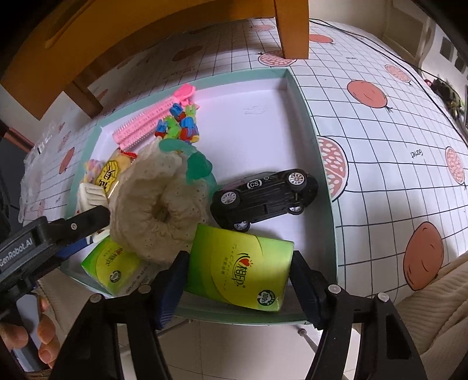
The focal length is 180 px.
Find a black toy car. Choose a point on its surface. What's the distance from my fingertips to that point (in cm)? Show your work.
Where the fingertips would meet: pixel (238, 255), depth ≈ 12.9 cm
Black toy car: pixel (263, 195), depth ≈ 11.2 cm
Forward = object depth - fingertip depth = 11.2 - 12.9 = -1.7 cm
Right of the fingertips ≈ 1.6 cm
Down from the fingertips ≈ -4.3 cm
Distance = √(forward² + right² + down²) = √((-1.7)² + 1.6² + (-4.3)²) = 4.9 cm
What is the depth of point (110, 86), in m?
0.33
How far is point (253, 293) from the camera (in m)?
0.10
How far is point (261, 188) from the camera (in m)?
0.11
